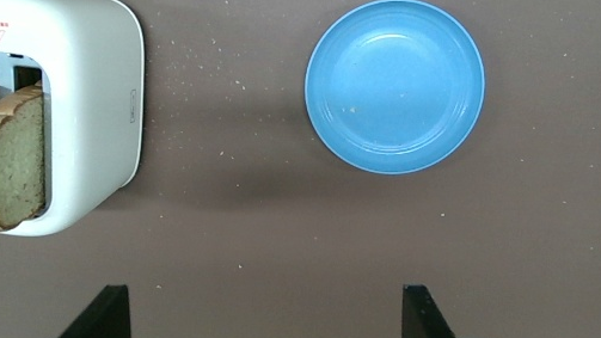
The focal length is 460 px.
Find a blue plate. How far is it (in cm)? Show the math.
Position in the image: (394, 75)
Opposite edges: (305, 86), (484, 86)
Size in the image = 484 - 305 = 179 px
Actual size ~ 20.0 cm
Depth = focal length * actual size / size in the image = 460 * 20.0 / 179 = 51.4 cm
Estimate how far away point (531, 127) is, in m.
0.545
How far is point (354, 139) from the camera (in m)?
0.546
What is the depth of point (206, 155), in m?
0.570
